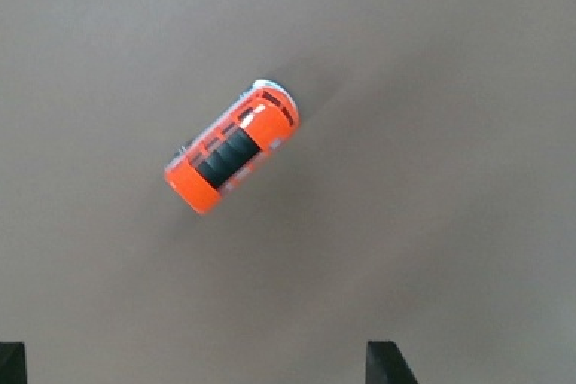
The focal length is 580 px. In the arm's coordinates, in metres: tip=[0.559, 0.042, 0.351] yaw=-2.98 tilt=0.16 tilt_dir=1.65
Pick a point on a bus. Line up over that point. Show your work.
Bus: at (229, 149)
Where the gripper would land: (225, 117)
Gap right in the image ≈ 0.004 m
Gap up in the image ≈ -0.022 m
Image right, in the arm's axes = (cos(yaw), sin(yaw)) = (cos(-2.98), sin(-2.98)) = (-0.987, -0.161)
Image up, in the arm's axes = (-sin(yaw), cos(yaw)) = (0.161, -0.987)
Move = gap right · image right + gap up · image up = 0.004 · (-0.987, -0.161) + (-0.022) · (0.161, -0.987) = (-0.007, 0.021) m
New position = tip + move = (0.559, 0.042) + (-0.007, 0.021) = (0.552, 0.063) m
Length of the move = √((-0.007)² + 0.021²) = 0.022 m
Lined up to begin with (within 0.02 m)? 0.022 ≥ 0.02, so no
